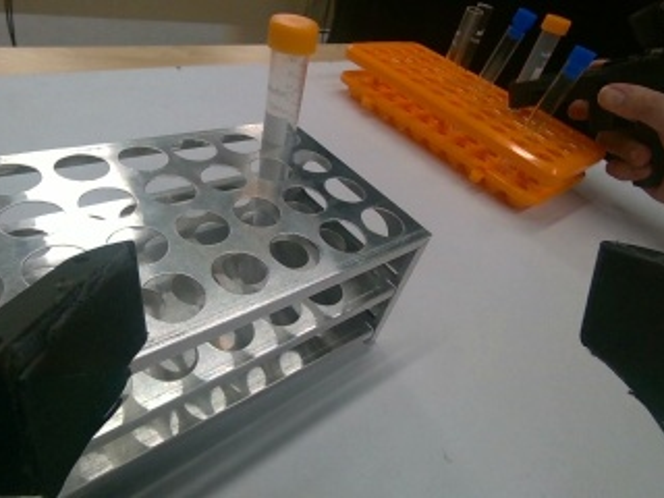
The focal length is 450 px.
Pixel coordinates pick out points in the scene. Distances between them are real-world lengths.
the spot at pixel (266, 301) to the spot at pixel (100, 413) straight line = 7.1 cm
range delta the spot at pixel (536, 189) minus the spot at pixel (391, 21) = -101.9 cm
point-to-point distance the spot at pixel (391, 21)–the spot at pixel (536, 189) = 121.1 cm
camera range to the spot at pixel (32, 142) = 28.1 cm
